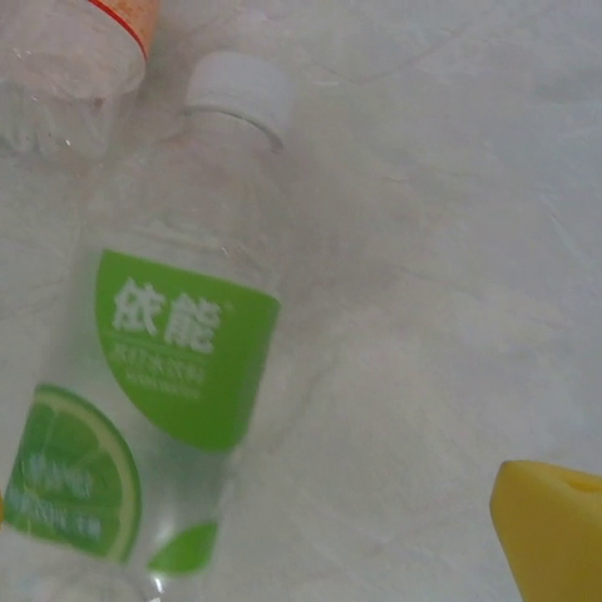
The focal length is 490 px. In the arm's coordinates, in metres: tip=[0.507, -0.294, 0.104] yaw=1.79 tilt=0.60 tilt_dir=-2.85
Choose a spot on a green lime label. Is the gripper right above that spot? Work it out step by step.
Green lime label: pixel (179, 364)
Going straight down, the gripper lands at: (254, 438)
Error right in the image ~ -0.015 m
Error up in the image ~ 0.024 m
Image right, in the arm's axes = (cos(yaw), sin(yaw)) = (cos(1.79), sin(1.79)) = (-0.217, 0.976)
Image up, in the arm's axes = (-sin(yaw), cos(yaw)) = (-0.976, -0.217)
Move = error right * image right + error up * image up = -0.015 * (-0.217, 0.976) + 0.024 * (-0.976, -0.217) = (-0.020, -0.020) m
Target = tip + move = (0.507, -0.294) + (-0.020, -0.020) = (0.487, -0.314) m
Distance to move = sqrt((-0.020)**2 + (-0.020)**2) = 0.028 m
Lined up (within 0.02 m)? 0.028 >= 0.02, so no
